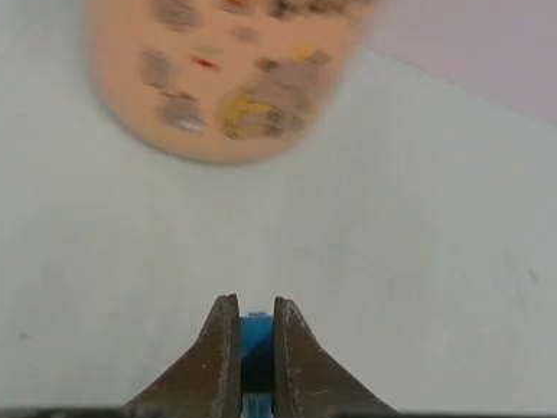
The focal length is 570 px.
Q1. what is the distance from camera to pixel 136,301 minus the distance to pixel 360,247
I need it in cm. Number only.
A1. -8.3

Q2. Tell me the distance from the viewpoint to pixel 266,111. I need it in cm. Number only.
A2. 41.0

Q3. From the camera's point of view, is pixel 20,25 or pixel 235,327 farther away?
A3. pixel 20,25

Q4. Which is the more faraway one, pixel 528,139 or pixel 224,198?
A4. pixel 528,139

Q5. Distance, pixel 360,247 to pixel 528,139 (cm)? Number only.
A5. 27.6

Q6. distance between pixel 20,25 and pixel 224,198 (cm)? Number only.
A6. 24.9

